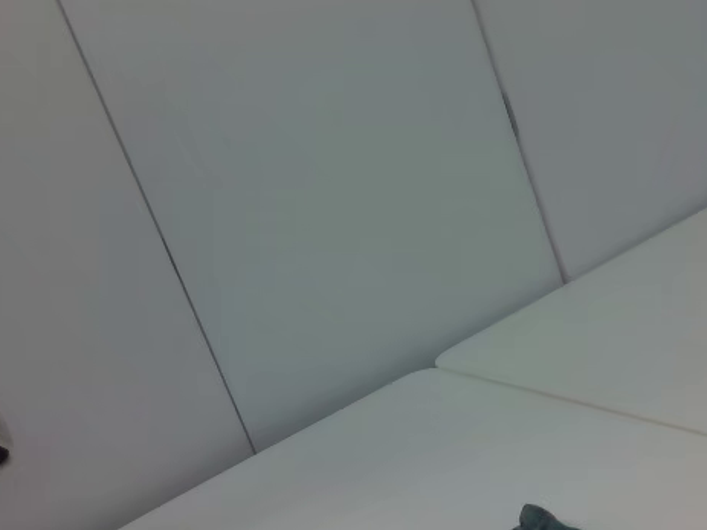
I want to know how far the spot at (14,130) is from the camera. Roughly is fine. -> approx. 0.77 m
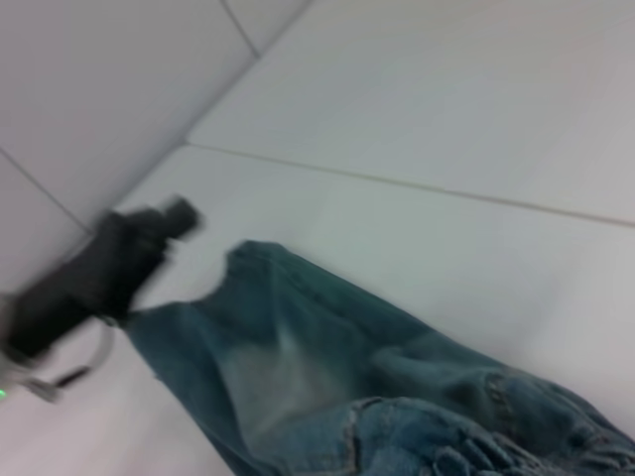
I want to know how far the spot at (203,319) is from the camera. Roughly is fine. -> approx. 0.57 m
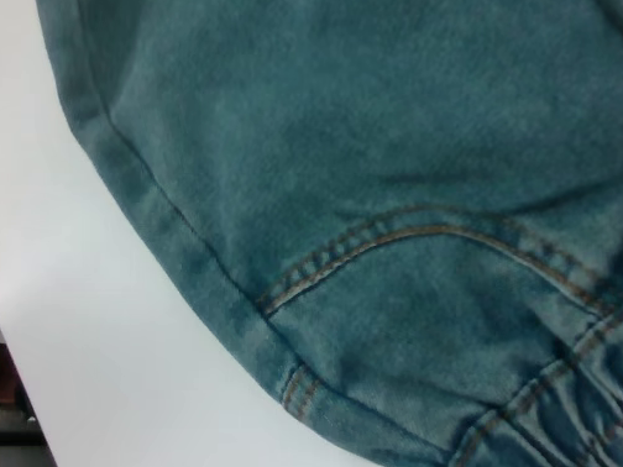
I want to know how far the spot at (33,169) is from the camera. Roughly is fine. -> approx. 0.33 m
